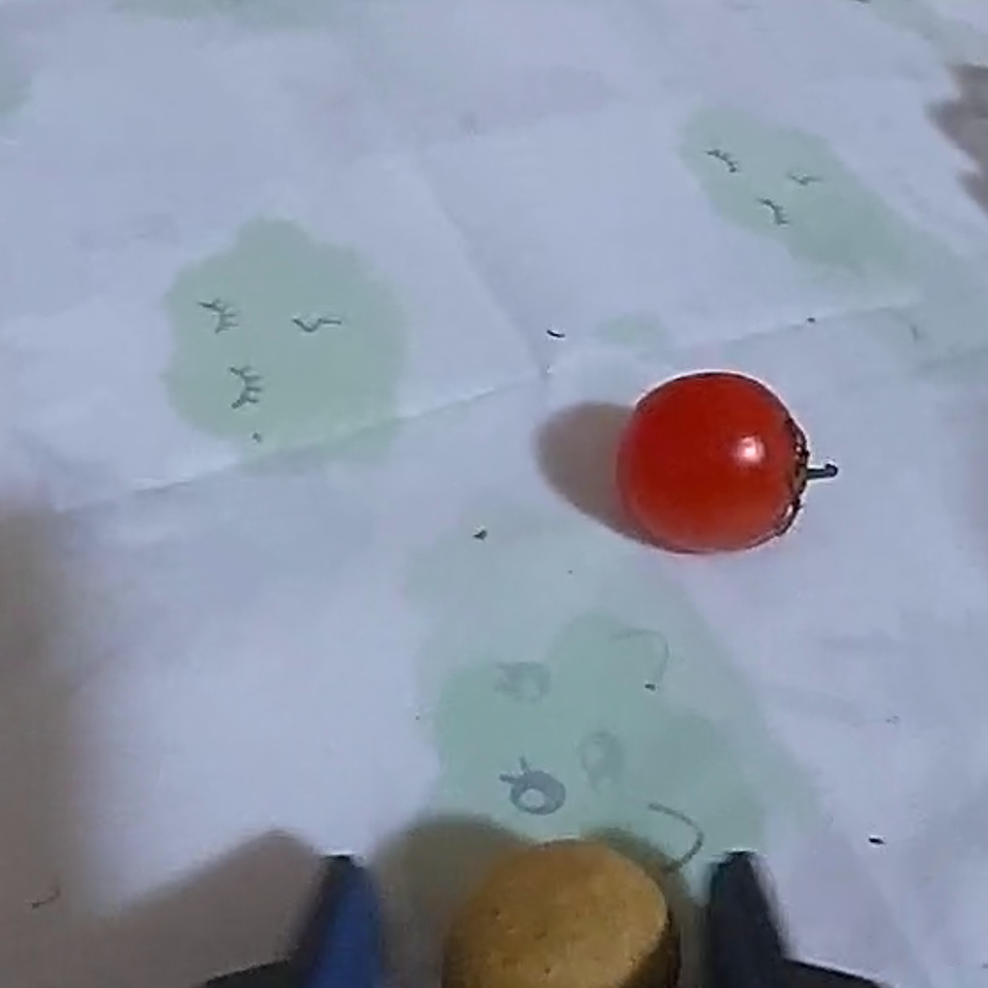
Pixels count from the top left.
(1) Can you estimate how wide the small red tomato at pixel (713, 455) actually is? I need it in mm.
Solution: 29 millimetres
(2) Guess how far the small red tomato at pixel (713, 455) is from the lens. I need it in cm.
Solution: 15.5 centimetres
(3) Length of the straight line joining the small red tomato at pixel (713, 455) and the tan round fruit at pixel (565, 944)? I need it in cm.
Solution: 7.6 centimetres
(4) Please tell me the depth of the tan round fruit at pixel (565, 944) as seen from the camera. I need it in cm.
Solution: 10.8 centimetres
